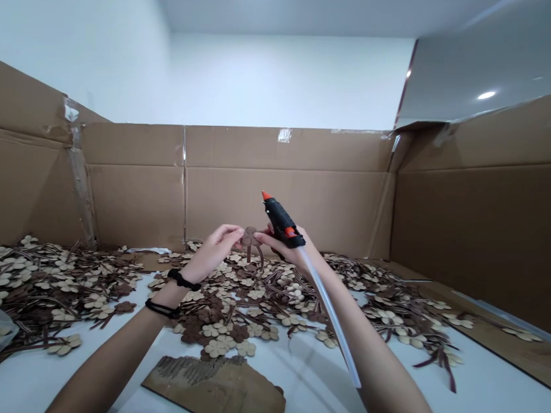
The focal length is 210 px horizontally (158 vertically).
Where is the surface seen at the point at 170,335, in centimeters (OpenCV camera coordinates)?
(-19.4, 32.2, 33.0)

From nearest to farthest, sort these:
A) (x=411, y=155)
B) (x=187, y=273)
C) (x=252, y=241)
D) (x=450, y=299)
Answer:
(x=187, y=273)
(x=252, y=241)
(x=450, y=299)
(x=411, y=155)

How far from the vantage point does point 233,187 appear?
0.739 meters

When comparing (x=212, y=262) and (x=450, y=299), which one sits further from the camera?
(x=450, y=299)

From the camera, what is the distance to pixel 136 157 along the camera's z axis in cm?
63.7

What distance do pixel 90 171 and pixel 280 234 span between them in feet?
2.465

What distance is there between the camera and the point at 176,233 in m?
0.727

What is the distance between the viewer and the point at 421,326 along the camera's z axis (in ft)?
1.524

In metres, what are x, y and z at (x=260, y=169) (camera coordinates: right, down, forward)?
(-0.060, -0.171, 0.745)

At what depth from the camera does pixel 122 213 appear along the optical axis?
66.2 cm

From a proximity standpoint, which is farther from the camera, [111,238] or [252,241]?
[111,238]

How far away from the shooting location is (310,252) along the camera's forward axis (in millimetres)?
307

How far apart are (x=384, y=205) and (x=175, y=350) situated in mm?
868

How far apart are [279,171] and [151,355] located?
2.349 ft

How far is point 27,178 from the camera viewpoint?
0.397m

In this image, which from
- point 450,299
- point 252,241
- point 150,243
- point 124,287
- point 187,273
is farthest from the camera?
point 150,243

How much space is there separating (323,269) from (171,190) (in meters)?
0.625

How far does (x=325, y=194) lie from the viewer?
0.820 meters

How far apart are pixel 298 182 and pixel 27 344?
0.843 meters

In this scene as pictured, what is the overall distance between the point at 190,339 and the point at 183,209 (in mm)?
530

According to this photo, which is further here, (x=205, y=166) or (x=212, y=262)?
(x=205, y=166)

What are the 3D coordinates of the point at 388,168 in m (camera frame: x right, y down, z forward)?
(0.371, -0.171, 0.848)

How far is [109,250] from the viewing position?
0.670 metres
